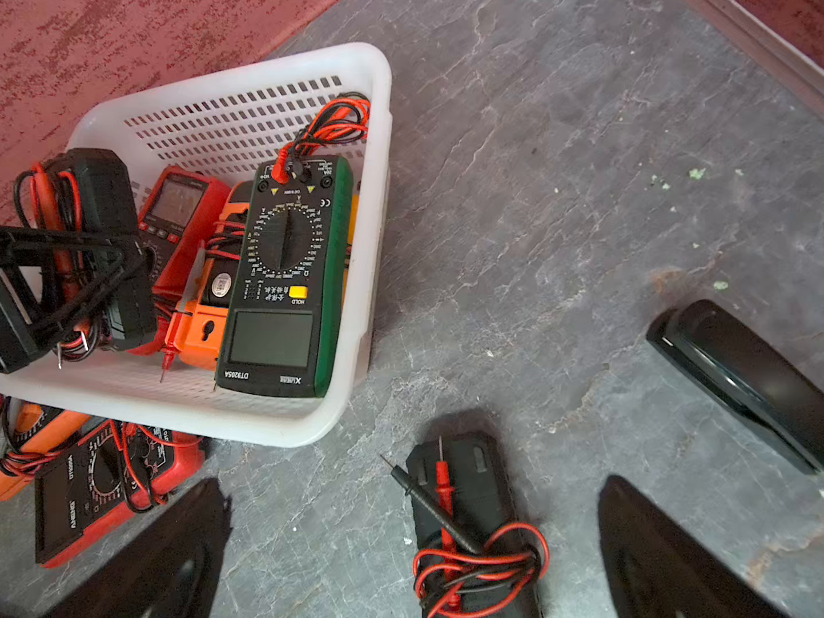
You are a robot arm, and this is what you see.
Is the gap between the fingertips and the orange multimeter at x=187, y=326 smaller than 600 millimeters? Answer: Yes.
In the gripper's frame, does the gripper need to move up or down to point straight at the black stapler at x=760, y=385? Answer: Down.
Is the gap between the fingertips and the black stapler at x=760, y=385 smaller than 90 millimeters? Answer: No.
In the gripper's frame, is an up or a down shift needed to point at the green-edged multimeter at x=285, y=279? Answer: Down.
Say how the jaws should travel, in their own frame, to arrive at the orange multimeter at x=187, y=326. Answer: 189 millimeters to the left, 90 millimeters down, 214 millimeters forward.
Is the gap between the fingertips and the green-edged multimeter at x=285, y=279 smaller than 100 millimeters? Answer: No.
